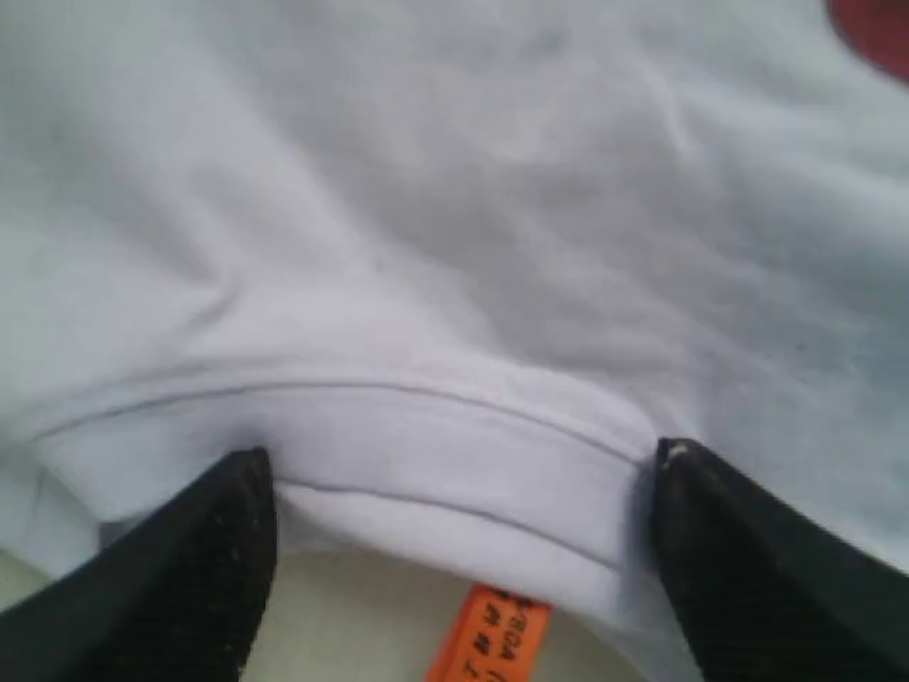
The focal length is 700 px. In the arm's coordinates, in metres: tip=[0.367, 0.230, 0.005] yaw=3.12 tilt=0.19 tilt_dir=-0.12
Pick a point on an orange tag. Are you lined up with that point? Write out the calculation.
Orange tag: pixel (490, 641)
Going straight down, the gripper lands at: (461, 495)
Offset right in the image ≈ 0.007 m
Offset up in the image ≈ -0.026 m
Image right, in the arm's axes = (cos(yaw), sin(yaw)) = (cos(3.12), sin(3.12)) = (-1.000, 0.022)
Image up, in the arm's axes = (-sin(yaw), cos(yaw)) = (-0.022, -1.000)
Move = offset right × image right + offset up × image up = 0.007 × (-1.000, 0.022) + (-0.026) × (-0.022, -1.000) = (-0.006, 0.026) m
New position = tip + move = (0.367, 0.230) + (-0.006, 0.026) = (0.361, 0.256) m
Length of the move = √((-0.006)² + 0.026²) = 0.027 m
Lined up (within 0.02 m)? 0.027 ≥ 0.02, so no
